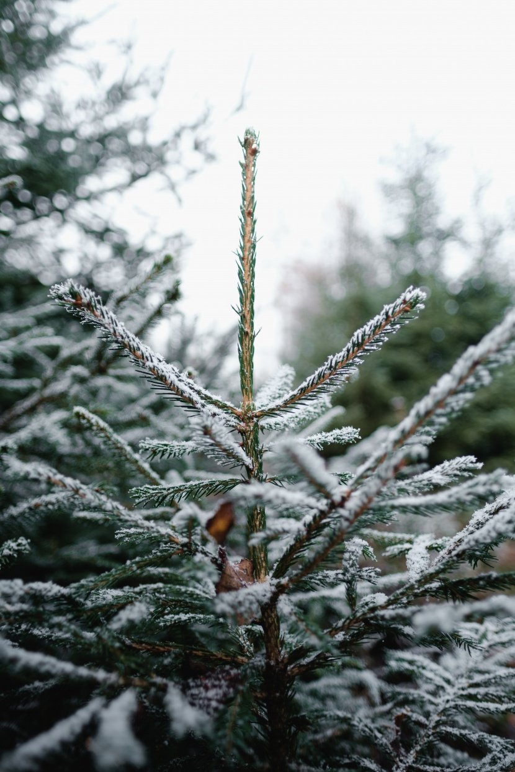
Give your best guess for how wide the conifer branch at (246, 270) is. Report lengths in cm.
Roughly 1.3 cm.
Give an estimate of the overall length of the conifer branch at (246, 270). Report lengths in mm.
Roughly 260 mm.
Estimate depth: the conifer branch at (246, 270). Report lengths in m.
Roughly 0.390 m.
